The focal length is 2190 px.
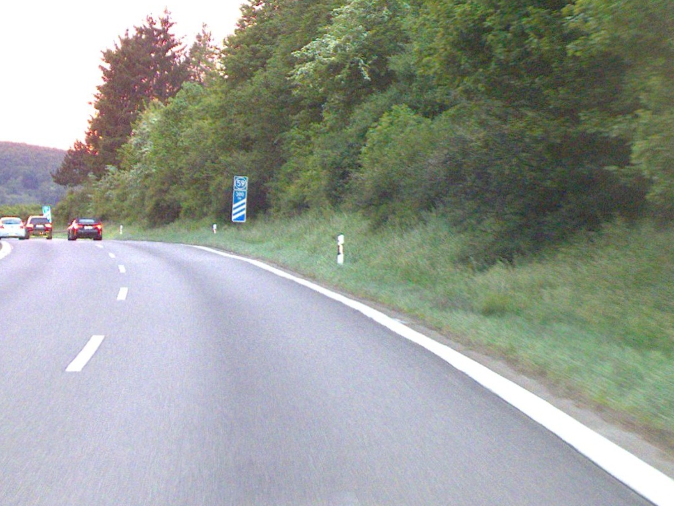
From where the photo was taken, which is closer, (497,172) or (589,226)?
(589,226)

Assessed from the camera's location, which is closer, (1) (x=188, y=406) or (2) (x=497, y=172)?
(1) (x=188, y=406)

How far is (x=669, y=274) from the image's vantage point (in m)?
30.7

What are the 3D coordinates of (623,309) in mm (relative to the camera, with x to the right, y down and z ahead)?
(3456, 673, 26497)

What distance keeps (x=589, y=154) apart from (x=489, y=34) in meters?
2.86

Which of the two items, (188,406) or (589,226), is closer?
(188,406)

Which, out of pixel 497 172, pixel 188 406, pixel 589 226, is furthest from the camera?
pixel 497 172

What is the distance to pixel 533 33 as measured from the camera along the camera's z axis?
3744cm

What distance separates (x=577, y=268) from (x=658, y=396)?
18.0 meters

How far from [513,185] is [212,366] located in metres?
22.0

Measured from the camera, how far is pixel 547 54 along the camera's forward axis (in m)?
37.3

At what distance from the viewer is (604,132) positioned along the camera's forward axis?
3664 cm

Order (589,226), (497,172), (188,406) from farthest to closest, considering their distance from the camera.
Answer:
(497,172)
(589,226)
(188,406)

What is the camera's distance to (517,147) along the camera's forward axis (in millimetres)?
40213

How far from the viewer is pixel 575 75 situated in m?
37.4

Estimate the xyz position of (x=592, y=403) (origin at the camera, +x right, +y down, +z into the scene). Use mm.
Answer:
(2052, 1201, 17607)

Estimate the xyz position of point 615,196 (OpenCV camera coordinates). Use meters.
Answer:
(4.84, -0.97, 38.10)

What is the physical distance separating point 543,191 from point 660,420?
2657 cm

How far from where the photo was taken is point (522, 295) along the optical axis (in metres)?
30.9

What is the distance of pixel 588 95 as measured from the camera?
36.4 metres

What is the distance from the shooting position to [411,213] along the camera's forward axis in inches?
2381

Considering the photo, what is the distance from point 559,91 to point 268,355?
19.2m

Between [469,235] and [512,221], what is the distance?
274 cm
